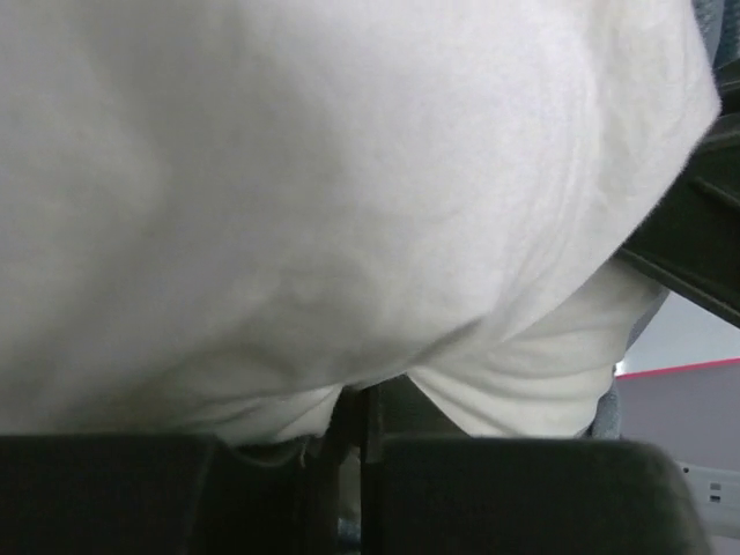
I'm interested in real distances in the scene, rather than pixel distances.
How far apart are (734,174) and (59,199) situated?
4.67 inches

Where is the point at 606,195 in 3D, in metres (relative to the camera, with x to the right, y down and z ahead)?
(0.044, -0.015, 0.091)

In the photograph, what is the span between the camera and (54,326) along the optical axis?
0.07 m

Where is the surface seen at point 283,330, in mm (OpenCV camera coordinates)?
(-13, 8, 74)

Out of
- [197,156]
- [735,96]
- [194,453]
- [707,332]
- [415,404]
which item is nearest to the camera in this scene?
[194,453]

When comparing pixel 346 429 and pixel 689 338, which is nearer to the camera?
pixel 346 429

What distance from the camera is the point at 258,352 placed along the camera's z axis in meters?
0.07

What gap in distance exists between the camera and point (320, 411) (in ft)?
0.28

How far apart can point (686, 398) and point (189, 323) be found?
841mm

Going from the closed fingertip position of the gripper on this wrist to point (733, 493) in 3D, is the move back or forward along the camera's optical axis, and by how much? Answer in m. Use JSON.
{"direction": "forward", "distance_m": 0.262}

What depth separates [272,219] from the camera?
0.231 ft

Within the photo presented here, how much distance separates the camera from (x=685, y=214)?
10.5 centimetres

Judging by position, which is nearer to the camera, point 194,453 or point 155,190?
point 194,453

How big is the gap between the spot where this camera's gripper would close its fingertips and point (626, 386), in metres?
0.77

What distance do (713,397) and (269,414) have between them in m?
0.82

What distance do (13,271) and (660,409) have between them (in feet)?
2.85

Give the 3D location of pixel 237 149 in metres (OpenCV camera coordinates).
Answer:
(-0.018, -0.017, 0.068)

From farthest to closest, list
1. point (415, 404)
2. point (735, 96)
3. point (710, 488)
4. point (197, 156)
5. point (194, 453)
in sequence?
point (710, 488) → point (735, 96) → point (415, 404) → point (197, 156) → point (194, 453)

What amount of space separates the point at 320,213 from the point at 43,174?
0.123 ft

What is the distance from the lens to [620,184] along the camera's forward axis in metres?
0.09

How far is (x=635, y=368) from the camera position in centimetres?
65.6

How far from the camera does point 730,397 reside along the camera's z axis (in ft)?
2.27

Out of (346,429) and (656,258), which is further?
(656,258)

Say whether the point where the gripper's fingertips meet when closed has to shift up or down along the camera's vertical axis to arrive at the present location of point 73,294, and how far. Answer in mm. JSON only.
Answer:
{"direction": "up", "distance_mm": 18}

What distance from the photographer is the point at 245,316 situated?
0.236 ft

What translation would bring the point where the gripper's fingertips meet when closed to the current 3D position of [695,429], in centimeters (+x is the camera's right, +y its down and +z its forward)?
(48.9, 20.7, 57.5)
